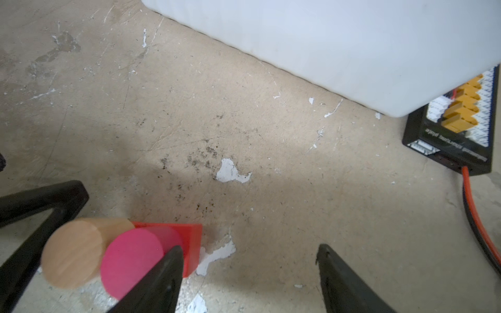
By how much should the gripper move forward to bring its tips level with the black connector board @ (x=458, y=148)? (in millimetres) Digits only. 81
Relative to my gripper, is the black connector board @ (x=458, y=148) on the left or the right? right
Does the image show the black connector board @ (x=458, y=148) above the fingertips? yes
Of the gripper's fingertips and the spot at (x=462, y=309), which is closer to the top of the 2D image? the gripper's fingertips
